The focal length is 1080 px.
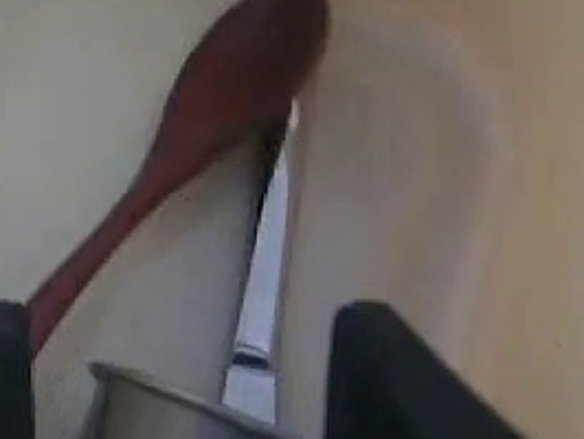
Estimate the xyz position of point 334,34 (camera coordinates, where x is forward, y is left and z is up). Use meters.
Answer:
(0.286, -0.012, 0.049)

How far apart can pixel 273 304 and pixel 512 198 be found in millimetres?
63

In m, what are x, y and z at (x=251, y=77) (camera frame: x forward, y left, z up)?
(0.261, 0.010, 0.034)

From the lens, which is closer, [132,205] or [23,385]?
[23,385]

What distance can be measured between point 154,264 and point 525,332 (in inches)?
3.25

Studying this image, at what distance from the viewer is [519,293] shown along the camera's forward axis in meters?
0.249

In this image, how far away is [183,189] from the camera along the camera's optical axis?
10.26 inches

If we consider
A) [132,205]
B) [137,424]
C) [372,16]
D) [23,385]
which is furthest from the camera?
[372,16]

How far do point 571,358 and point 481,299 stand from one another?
0.050 m

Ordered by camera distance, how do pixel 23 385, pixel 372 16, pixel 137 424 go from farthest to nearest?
1. pixel 372 16
2. pixel 137 424
3. pixel 23 385

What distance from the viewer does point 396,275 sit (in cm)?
26.5

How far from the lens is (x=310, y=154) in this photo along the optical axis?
0.894 ft

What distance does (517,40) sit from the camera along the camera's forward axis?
0.272 m

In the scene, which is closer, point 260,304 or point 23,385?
point 23,385

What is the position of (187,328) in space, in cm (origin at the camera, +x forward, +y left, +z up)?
(25.0, 2.4, -2.5)

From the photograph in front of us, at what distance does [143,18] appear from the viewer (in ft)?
0.905

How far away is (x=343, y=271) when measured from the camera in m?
0.263

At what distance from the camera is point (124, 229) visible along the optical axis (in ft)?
0.832

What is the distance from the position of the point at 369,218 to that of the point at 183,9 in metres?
0.072

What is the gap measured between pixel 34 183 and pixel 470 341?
0.107 m

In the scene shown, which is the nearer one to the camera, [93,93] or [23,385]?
[23,385]

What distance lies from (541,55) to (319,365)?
0.091m

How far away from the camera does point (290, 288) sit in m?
0.259
